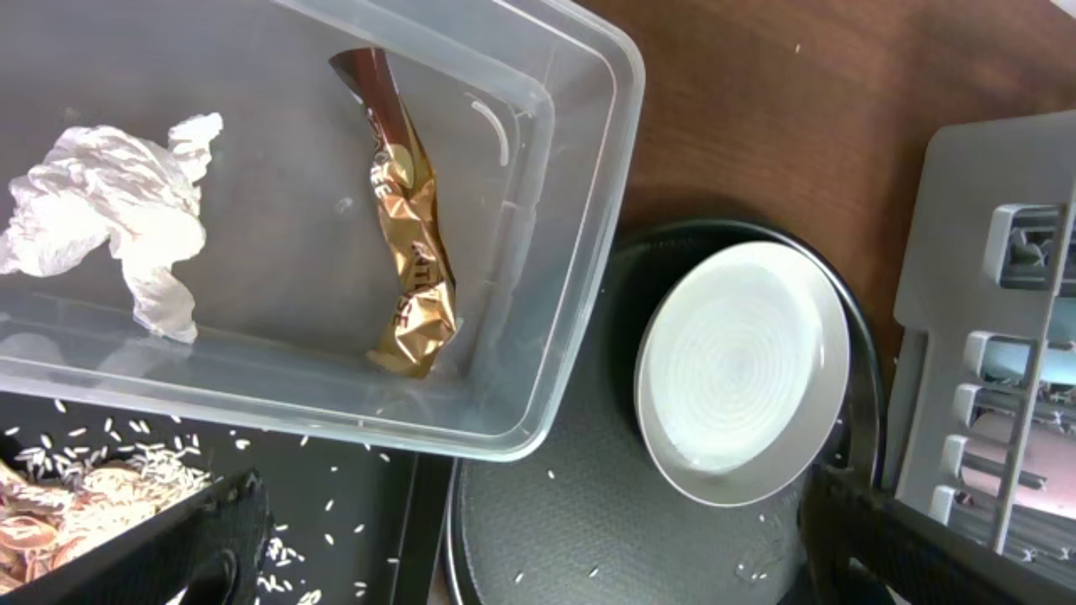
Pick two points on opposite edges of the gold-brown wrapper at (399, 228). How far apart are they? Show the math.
Physical span ≈ 15.8 cm
Edge pixels: (376, 48), (419, 377)
Apparent span = sqrt((419 - 376)^2 + (377 - 48)^2) = 332 px
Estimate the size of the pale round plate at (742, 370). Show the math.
Physical span ≈ 18.8 cm
Edge pixels: (742, 244), (742, 505)
Apparent span = 505 - 244 = 261 px
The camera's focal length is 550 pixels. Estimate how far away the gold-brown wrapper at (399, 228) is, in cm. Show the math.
Distance = focal length * physical span / apparent span = 550 * 15.8 / 332 = 26.2 cm
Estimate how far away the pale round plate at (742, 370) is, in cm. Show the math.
Distance = focal length * physical span / apparent span = 550 * 18.8 / 261 = 39.6 cm
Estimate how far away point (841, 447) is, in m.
0.448
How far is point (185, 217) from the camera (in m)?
0.227
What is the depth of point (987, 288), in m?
0.404
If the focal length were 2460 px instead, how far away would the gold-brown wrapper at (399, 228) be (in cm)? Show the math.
Distance = focal length * physical span / apparent span = 2460 * 15.8 / 332 = 117.1 cm
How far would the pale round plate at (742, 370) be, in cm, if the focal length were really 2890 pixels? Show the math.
Distance = focal length * physical span / apparent span = 2890 * 18.8 / 261 = 208.2 cm
